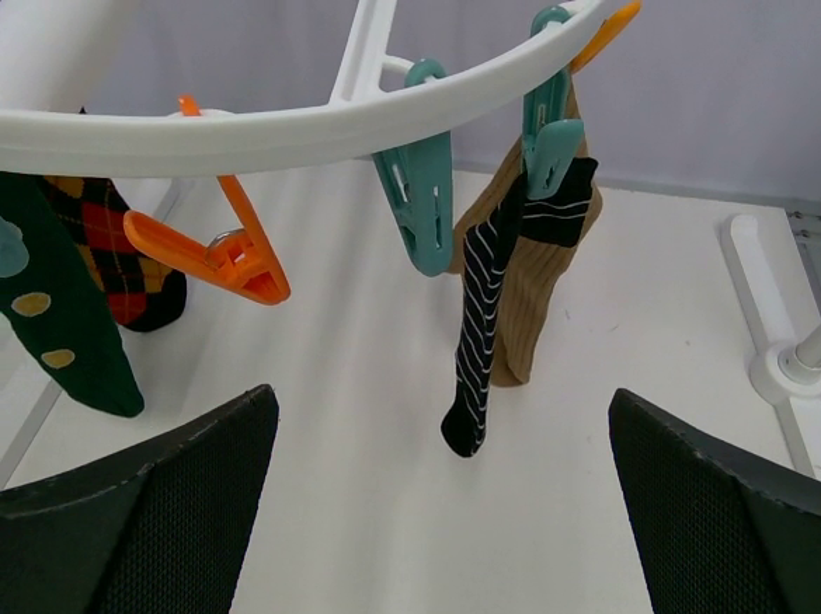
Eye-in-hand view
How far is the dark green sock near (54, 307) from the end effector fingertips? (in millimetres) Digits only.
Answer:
260
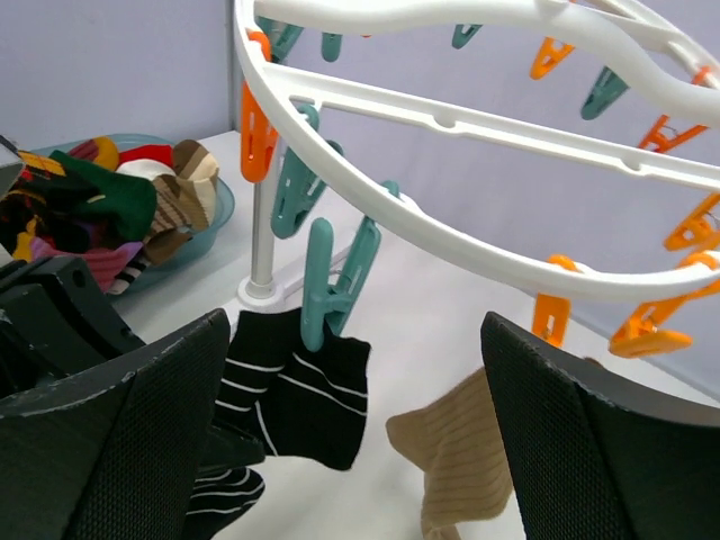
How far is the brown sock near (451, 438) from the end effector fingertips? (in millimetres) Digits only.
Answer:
138
